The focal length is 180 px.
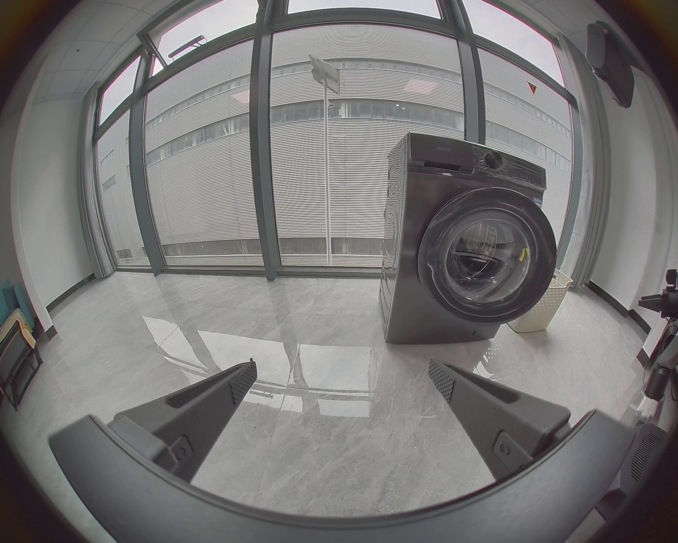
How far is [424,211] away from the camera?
527 millimetres

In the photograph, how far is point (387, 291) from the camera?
81.2cm

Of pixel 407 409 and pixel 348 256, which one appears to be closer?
pixel 407 409

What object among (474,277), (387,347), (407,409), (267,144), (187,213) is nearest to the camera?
(407,409)

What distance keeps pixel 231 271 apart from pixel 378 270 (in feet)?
4.084

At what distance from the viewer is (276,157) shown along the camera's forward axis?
44.56 inches

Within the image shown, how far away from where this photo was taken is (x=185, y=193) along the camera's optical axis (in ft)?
4.069

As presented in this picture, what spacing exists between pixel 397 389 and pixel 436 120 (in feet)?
5.112

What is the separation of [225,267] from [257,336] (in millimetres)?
974

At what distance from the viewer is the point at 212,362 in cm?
67.1

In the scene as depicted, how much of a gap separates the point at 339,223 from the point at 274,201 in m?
0.519

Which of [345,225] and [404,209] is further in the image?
[345,225]

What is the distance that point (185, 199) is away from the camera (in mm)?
1265

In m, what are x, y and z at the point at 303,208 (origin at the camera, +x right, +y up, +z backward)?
(-0.254, 0.462, -1.287)

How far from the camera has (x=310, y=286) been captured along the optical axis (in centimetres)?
128.5

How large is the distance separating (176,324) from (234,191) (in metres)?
1.020

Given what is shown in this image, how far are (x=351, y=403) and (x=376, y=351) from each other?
0.266 metres

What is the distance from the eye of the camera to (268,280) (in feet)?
4.528

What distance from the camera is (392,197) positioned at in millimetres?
705

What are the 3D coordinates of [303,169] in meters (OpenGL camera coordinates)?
(-0.237, 0.705, -1.164)

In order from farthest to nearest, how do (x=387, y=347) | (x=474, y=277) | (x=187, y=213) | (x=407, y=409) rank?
(x=187, y=213) → (x=387, y=347) → (x=474, y=277) → (x=407, y=409)

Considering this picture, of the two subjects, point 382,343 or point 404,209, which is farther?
point 382,343

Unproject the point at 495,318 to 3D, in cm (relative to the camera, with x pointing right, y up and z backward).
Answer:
(72.4, -21.8, -66.9)
